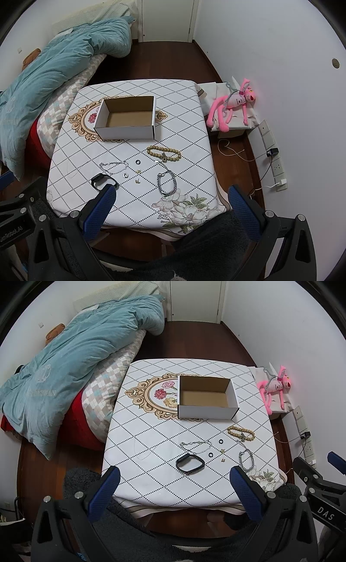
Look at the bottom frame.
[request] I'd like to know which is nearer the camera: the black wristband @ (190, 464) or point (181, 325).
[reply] The black wristband @ (190, 464), it seems.
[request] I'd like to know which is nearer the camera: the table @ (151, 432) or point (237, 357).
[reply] The table @ (151, 432), it seems.
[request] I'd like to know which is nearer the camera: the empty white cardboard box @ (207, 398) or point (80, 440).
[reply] The empty white cardboard box @ (207, 398), it seems.
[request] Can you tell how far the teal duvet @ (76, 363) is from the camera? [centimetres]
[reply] 34.4 centimetres.
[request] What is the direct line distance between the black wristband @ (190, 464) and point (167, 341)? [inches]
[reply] Approximately 62.2 inches.
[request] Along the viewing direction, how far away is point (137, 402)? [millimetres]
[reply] 438 millimetres, roughly.
